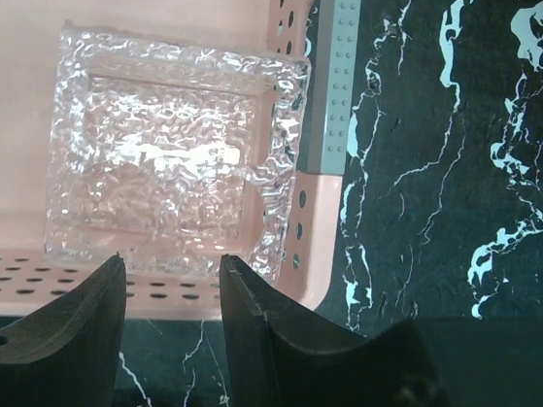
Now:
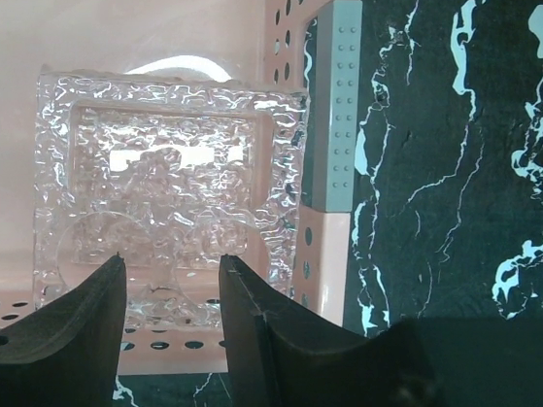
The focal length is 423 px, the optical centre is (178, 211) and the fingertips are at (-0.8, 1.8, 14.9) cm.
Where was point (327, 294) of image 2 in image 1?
[317, 264]
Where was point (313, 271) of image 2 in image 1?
[305, 233]
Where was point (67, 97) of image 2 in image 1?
[88, 50]
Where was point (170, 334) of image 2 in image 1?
[169, 285]
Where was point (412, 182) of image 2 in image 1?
[398, 166]
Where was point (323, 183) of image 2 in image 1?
[319, 148]
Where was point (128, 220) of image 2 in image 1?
[129, 186]
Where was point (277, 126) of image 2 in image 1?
[279, 93]
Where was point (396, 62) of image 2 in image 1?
[389, 53]
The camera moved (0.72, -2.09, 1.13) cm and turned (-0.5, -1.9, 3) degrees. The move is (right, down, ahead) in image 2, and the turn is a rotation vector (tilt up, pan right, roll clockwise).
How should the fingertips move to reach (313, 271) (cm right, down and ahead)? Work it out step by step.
Same point in image 1: (305, 233)
Lens distortion: small
Corrected for the turn = (305, 233) rotated by (0.5, 1.9, -3) degrees = (321, 222)
Parallax in y = 222 − 271 = -49 px
Pixels from centre = 222 − 211 = 11 px
Depth = (focal length × move down − pixels from centre × move ahead) ÷ parallax = (423 × (-2.09) − 11 × 1.13) ÷ (-49) = (-884.07 − 12.43) ÷ (-49) = -896.5 ÷ (-49) = 18.3 cm
Right of the camera = (x − centre x) × depth ÷ focal length = (313 − 178) × 18.3 ÷ 423 = 5.8 cm
Down from the camera = (y − centre y) × depth ÷ focal length = (271 − 211) × 18.3 ÷ 423 = 2.6 cm
From the fingertips = (right, down, depth) − fingertips = (5.8, 2.6, 18.3) − (-0.8, 1.8, 14.9) = (6.6, 0.8, 3.4) cm
Between the fingers? no
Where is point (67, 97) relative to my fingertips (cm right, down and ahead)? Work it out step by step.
Same point in image 1: (88, 50)
Lens distortion: small
Corrected for the turn = (88, 50) rotated by (0.5, 1.9, -3) degrees = (94, 51)
Parallax in y = 51 − 97 = -46 px
Pixels from centre = 51 − 211 = -160 px
Depth = (focal length × move down − pixels from centre × move ahead) ÷ parallax = (423 × (-2.09) − (-160) × 1.13) ÷ (-46) = (-884.07 − (-180.8)) ÷ (-46) = -703.27 ÷ (-46) = 15.3 cm
Right of the camera = (x − centre x) × depth ÷ focal length = (67 − 178) × 15.3 ÷ 423 = -4.0 cm
Down from the camera = (y − centre y) × depth ÷ focal length = (97 − 211) × 15.3 ÷ 423 = -4.1 cm
From the fingertips = (right, down, depth) − fingertips = (-4.0, -4.1, 15.3) − (-0.8, 1.8, 14.9) = (-3.2, -5.9, 0.4) cm
Between the fingers? no
